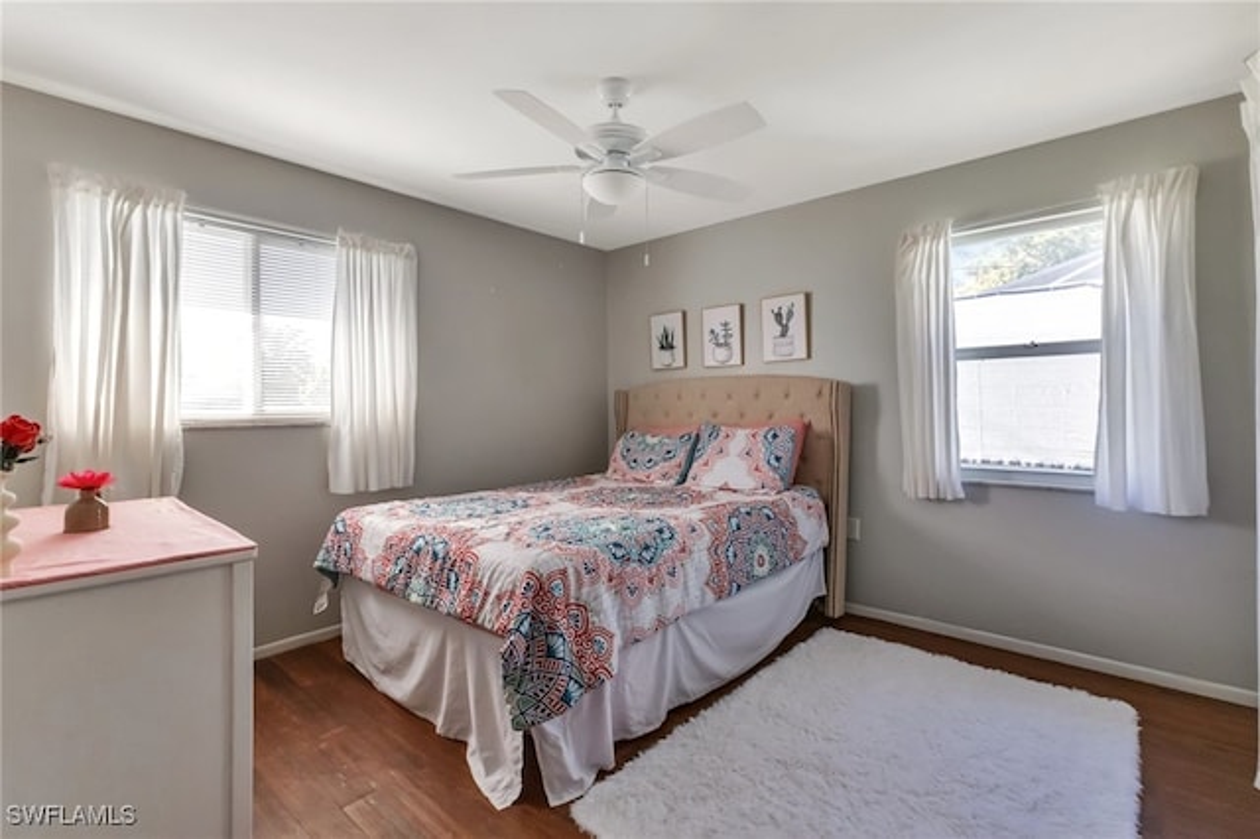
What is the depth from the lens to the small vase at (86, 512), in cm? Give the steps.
Opposite edges: (64, 512), (109, 512)
Actual size across the view ≈ 11.1 cm
Apparent size = 109 - 64 = 45 px
Focal length ≈ 580 px
Distance = focal length · actual size / apparent size = 580 · 11.1 / 45 = 143.1 cm
